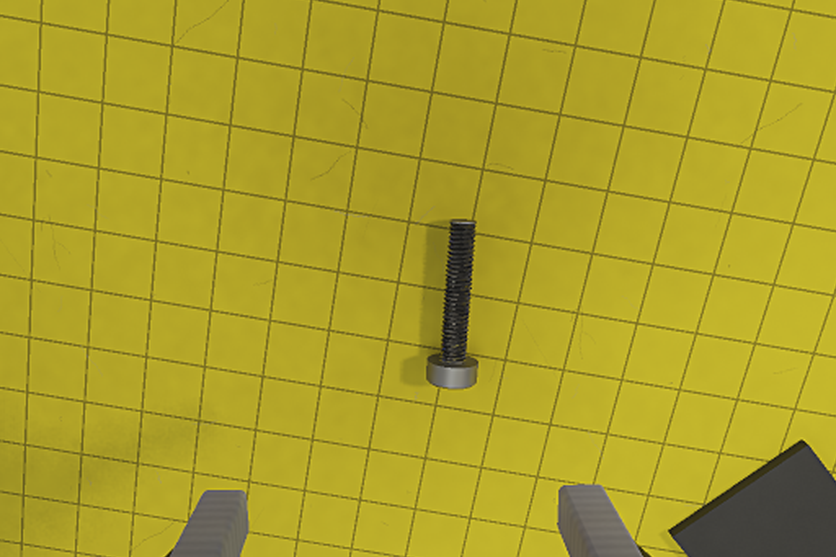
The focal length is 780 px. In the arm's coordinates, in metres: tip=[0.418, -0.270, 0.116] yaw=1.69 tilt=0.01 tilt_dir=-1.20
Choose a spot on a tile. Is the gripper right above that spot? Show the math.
Tile: pixel (781, 539)
Where the gripper would land: (404, 329)
Gap right in the image ≈ 0.119 m
Gap up in the image ≈ -0.070 m
Image right, in the arm's axes = (cos(yaw), sin(yaw)) = (cos(1.69), sin(1.69)) = (-0.119, 0.993)
Image up, in the arm's axes = (-sin(yaw), cos(yaw)) = (-0.993, -0.119)
Move = gap right × image right + gap up × image up = 0.119 × (-0.119, 0.993) + (-0.070) × (-0.993, -0.119) = (0.055, 0.126) m
New position = tip + move = (0.418, -0.270) + (0.055, 0.126) = (0.473, -0.144) m
Length of the move = √(0.055² + 0.126²) = 0.137 m
Lined up (within 0.02 m)? 0.137 ≥ 0.02, so no
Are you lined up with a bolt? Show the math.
Bolt: pixel (456, 314)
Where the gripper would land: (404, 329)
Gap right in the image ≈ 0.015 m
Gap up in the image ≈ 0.007 m
Image right, in the arm's axes = (cos(yaw), sin(yaw)) = (cos(1.69), sin(1.69)) = (-0.119, 0.993)
Image up, in the arm's axes = (-sin(yaw), cos(yaw)) = (-0.993, -0.119)
Move = gap right × image right + gap up × image up = 0.015 × (-0.119, 0.993) + 0.007 × (-0.993, -0.119) = (-0.009, 0.014) m
New position = tip + move = (0.418, -0.270) + (-0.009, 0.014) = (0.409, -0.256) m
Length of the move = √((-0.009)² + 0.014²) = 0.017 m
Lined up (within 0.02 m)? 0.017 < 0.02, so yes
